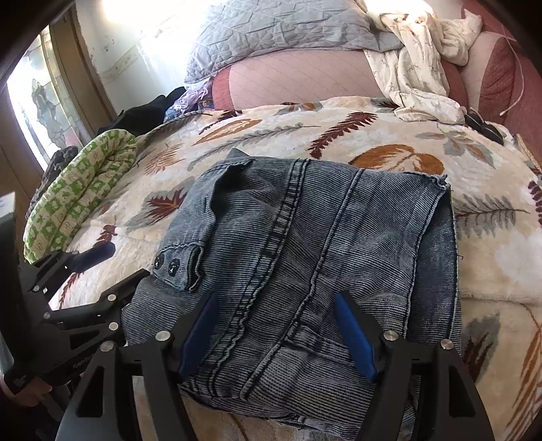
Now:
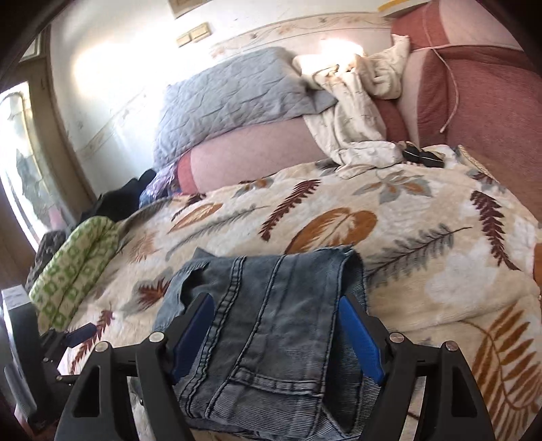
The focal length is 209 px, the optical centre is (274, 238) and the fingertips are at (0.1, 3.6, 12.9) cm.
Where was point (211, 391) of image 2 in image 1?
[254, 355]
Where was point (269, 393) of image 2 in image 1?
[344, 366]
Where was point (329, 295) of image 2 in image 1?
[411, 234]
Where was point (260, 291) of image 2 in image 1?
[327, 212]
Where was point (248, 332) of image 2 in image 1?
[309, 271]
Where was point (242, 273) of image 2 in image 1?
[304, 181]
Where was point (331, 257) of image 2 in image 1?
[421, 186]
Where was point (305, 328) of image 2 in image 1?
[382, 274]
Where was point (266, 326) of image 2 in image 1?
[333, 264]
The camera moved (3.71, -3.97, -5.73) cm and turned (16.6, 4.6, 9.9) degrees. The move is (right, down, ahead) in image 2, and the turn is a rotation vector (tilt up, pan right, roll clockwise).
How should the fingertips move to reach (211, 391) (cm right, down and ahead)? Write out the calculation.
Same point in image 1: (254, 355)
Lens distortion: too large to triangulate
Depth by eye ≈ 11.1 cm
Right of the camera ≈ -4.4 cm
Down from the camera ≈ 10.5 cm
Offset = (right, down, depth) − fingertips = (-4.4, 10.5, 11.1) − (0.1, 3.6, 12.9) = (-4.5, 6.9, -1.8) cm
Between the fingers? no
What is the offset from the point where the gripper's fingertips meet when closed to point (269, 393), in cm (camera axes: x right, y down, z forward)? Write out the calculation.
Same point in image 1: (344, 366)
Lens distortion: too large to triangulate
Depth by eye ≈ 11.1 cm
Right of the camera ≈ -0.3 cm
Down from the camera ≈ 10.3 cm
Offset = (right, down, depth) − fingertips = (-0.3, 10.3, 11.1) − (0.1, 3.6, 12.9) = (-0.4, 6.7, -1.8) cm
Between the fingers? no
